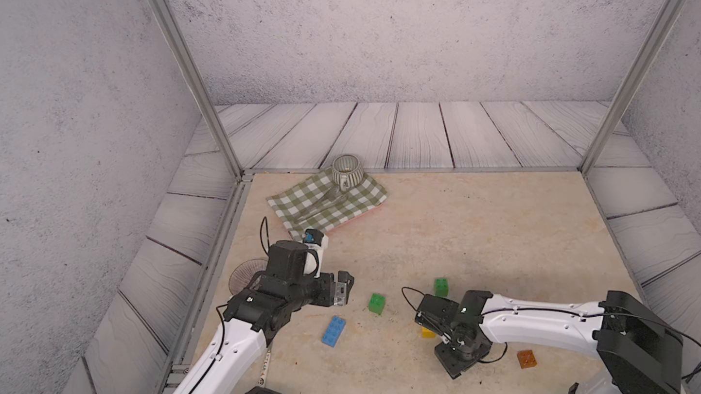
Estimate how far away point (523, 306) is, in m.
0.550
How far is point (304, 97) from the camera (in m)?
1.068
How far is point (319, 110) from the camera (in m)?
1.095
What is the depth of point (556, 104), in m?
1.090
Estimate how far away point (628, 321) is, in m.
0.491
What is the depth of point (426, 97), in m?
1.076
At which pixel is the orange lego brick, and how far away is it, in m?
(526, 358), 0.827 m
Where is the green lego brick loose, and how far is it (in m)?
(376, 302), 0.900 m
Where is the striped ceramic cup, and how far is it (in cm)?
(347, 173), 113.1 cm
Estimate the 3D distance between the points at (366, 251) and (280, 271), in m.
0.448
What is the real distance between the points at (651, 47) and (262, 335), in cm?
108.9
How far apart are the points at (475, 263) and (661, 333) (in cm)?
55.7
